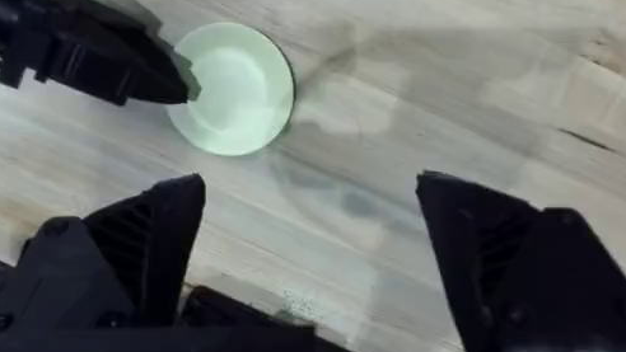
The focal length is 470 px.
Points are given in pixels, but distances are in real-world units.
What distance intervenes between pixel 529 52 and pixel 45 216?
1.534ft

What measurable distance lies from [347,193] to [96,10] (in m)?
0.254

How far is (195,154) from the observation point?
42.5 centimetres

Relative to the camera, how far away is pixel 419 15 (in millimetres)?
378

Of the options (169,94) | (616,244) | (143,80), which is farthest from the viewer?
(616,244)

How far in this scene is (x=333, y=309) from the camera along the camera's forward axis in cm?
45.6

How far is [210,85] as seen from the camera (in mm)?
402

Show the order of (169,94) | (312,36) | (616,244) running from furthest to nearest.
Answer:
(616,244), (312,36), (169,94)

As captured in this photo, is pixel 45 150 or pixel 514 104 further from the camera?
pixel 45 150

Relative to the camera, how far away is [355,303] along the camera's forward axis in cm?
45.2

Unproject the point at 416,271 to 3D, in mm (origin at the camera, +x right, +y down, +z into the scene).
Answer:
(96, 89, 439)

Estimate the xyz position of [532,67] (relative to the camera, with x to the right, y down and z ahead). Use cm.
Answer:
(18.1, -9.0, 38.2)

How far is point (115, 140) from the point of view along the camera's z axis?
1.402ft

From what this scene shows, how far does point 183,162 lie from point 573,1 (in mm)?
355

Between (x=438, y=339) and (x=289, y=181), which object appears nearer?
(x=289, y=181)

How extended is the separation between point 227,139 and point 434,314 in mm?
255

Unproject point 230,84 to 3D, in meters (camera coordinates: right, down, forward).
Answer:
(-0.071, -0.080, 0.400)

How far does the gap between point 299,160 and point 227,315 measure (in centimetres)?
16.6

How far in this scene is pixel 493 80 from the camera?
38.7 cm

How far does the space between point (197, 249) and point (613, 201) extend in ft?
1.237

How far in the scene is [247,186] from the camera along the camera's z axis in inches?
16.90

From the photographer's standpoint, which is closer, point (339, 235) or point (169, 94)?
point (169, 94)

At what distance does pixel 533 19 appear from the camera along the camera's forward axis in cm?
37.2
